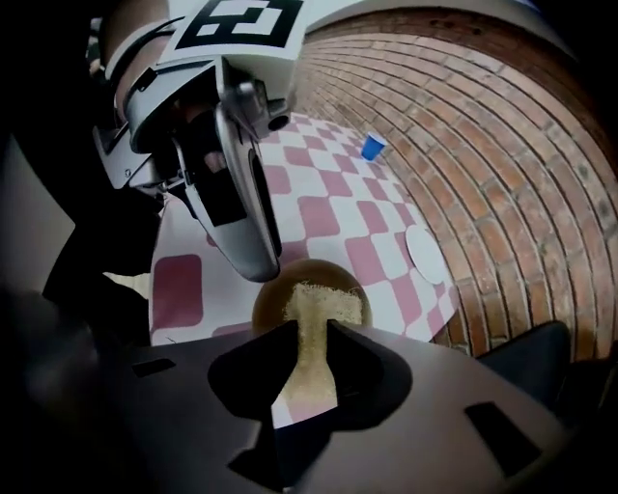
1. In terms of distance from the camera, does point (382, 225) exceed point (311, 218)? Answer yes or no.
yes
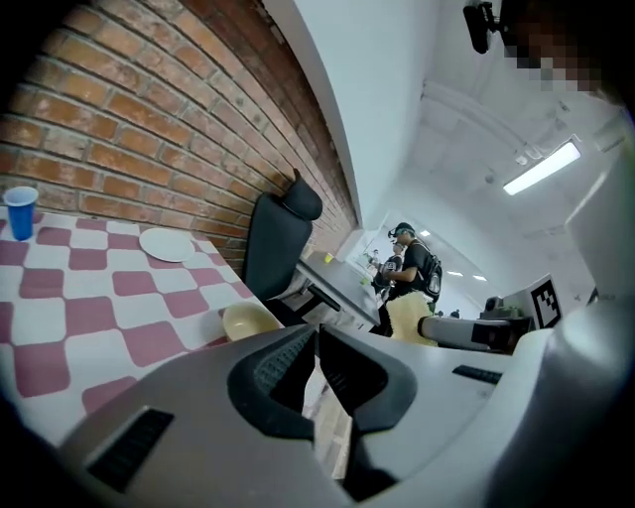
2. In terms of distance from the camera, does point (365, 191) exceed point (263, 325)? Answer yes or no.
yes
